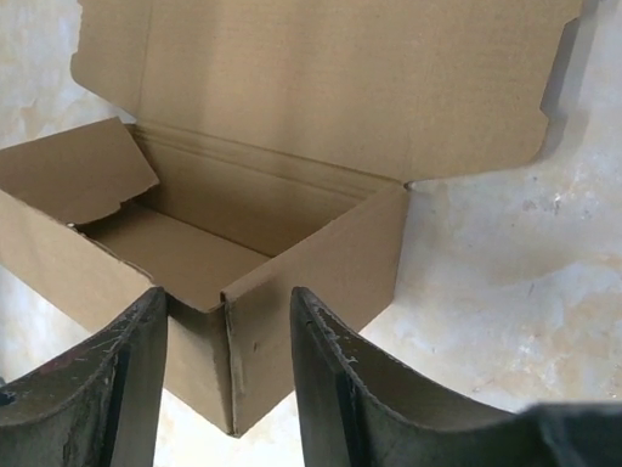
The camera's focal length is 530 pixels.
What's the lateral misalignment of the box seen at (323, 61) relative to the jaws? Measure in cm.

3.9 cm right

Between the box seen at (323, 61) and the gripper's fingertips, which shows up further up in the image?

the box seen at (323, 61)

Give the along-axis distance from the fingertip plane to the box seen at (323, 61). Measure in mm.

119 mm

